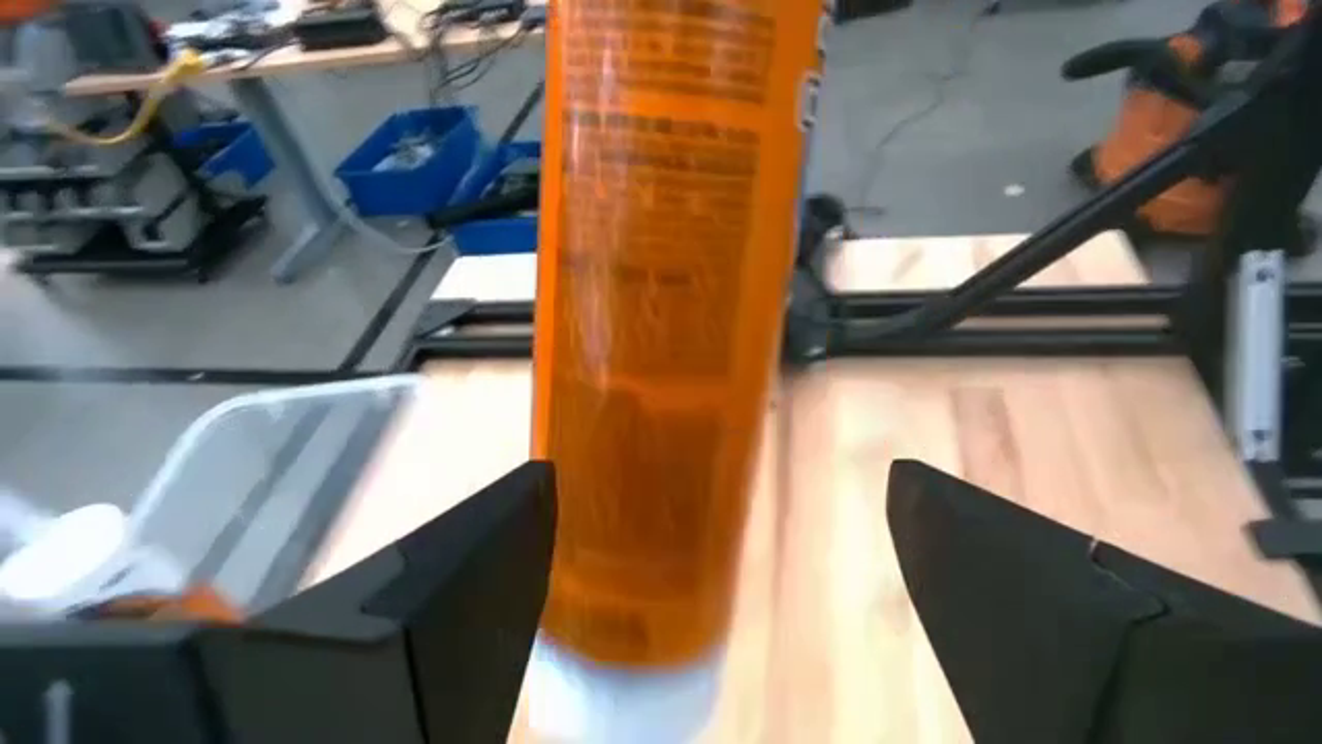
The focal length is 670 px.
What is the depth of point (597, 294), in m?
0.113
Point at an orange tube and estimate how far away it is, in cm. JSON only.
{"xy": [662, 311], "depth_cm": 11.3}
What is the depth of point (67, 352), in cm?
253.0
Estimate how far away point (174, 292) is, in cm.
272.1
